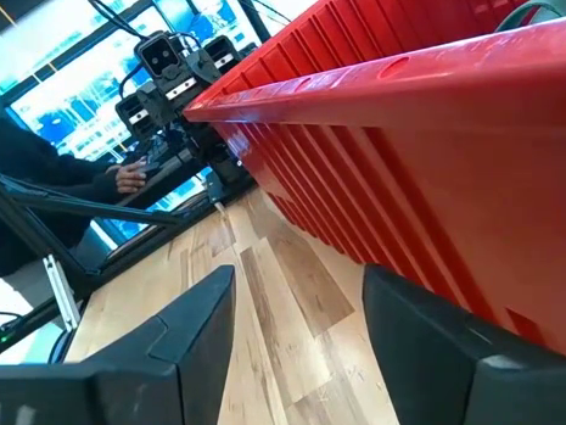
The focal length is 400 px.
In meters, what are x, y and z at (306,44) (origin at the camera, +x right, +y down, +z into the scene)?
(0.031, -0.232, 0.549)

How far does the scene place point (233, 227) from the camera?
65.2cm

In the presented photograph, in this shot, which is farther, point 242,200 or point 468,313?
point 242,200

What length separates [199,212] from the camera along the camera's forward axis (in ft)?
2.532

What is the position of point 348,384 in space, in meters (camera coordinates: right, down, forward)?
(0.047, 0.123, 0.285)

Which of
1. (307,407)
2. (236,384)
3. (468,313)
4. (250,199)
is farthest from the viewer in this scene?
(250,199)

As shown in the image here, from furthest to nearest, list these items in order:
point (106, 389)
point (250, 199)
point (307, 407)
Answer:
point (250, 199), point (307, 407), point (106, 389)

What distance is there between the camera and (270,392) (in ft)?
1.046

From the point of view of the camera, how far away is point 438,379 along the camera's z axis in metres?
0.070

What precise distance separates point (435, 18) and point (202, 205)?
505 mm

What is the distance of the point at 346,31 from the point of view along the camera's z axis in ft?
1.817

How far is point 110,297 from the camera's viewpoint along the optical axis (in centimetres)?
71.1

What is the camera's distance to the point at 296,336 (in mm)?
357

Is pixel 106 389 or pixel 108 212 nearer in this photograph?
pixel 106 389

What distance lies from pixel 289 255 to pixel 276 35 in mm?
303

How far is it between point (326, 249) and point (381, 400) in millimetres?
203

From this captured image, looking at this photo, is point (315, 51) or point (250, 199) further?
point (250, 199)

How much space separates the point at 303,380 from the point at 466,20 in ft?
1.815

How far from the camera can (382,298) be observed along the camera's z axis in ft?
0.302

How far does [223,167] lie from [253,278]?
1.064 ft

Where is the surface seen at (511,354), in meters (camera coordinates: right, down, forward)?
(0.035, 0.022, 0.061)

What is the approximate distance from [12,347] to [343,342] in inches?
30.19

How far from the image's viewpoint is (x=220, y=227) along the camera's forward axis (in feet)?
2.245
